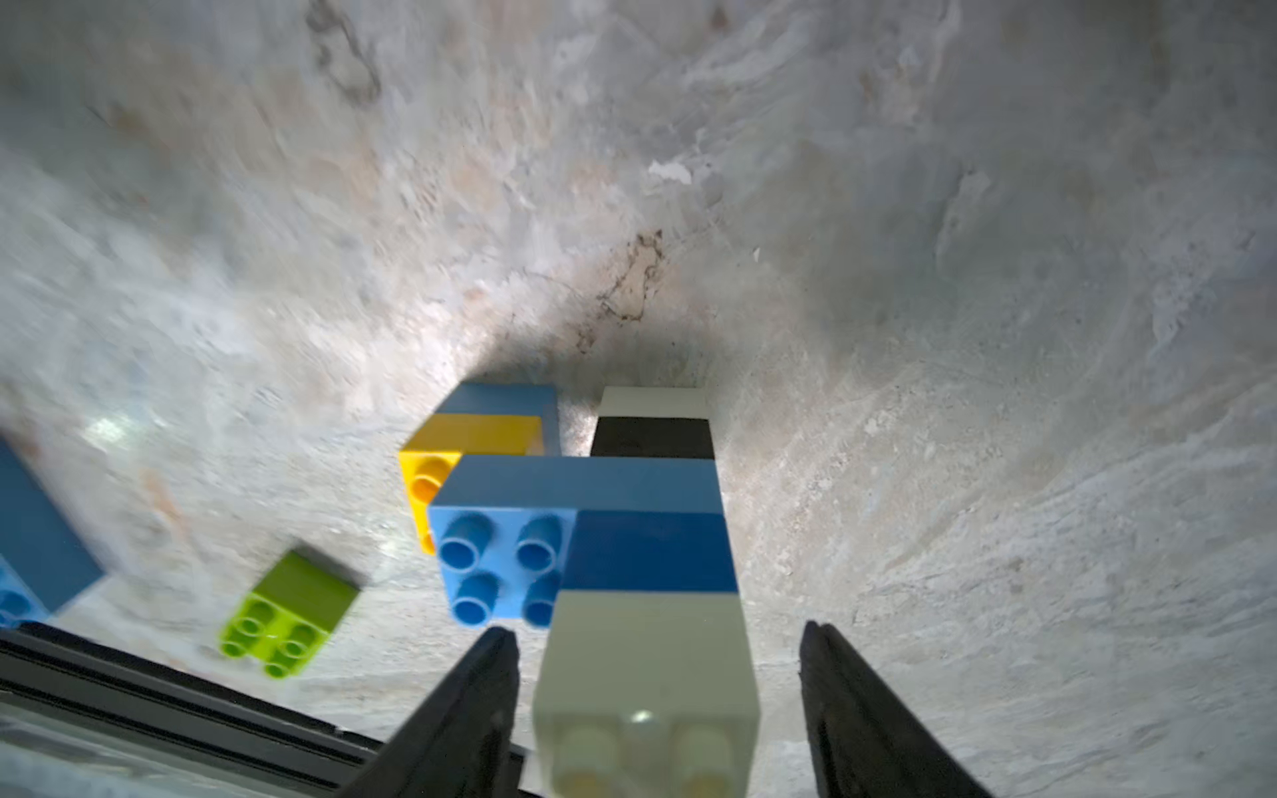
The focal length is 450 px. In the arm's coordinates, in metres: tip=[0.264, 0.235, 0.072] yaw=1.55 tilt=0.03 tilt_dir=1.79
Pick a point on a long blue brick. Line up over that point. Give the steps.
Long blue brick: at (658, 552)
Where the gripper would land: (648, 447)
Error right in the picture ≈ 0.001 m
Error up in the picture ≈ 0.023 m (as if seen from straight overhead; perspective puts the point's pixel below the landing spot)
Picture right, in the arm's axes = (cos(yaw), sin(yaw)) = (cos(1.55), sin(1.55)) = (0.021, 1.000)
Picture up, in the arm's axes = (-sin(yaw), cos(yaw)) = (-1.000, 0.021)
Move = error right * picture right + error up * picture up = 0.001 * (0.021, 1.000) + 0.023 * (-1.000, 0.021) = (-0.023, 0.001) m
Target = tip + move = (0.264, 0.235) + (-0.023, 0.001) = (0.241, 0.236) m
Distance to move = sqrt((-0.023)^2 + 0.001^2) = 0.023 m
Lined up already (within 0.02 m)? 0.023 >= 0.02, so no
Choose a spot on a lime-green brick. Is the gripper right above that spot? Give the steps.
Lime-green brick: at (290, 613)
Where the gripper would land: (648, 447)
Error right in the picture ≈ -0.133 m
Error up in the picture ≈ -0.055 m
Picture right, in the arm's axes = (cos(yaw), sin(yaw)) = (cos(1.55), sin(1.55)) = (0.021, 1.000)
Picture up, in the arm's axes = (-sin(yaw), cos(yaw)) = (-1.000, 0.021)
Move = error right * picture right + error up * picture up = -0.133 * (0.021, 1.000) + (-0.055) * (-1.000, 0.021) = (0.052, -0.134) m
Target = tip + move = (0.264, 0.235) + (0.052, -0.134) = (0.316, 0.101) m
Distance to move = sqrt(0.052^2 + (-0.134)^2) = 0.144 m
Lined up (within 0.02 m)? 0.144 >= 0.02, so no
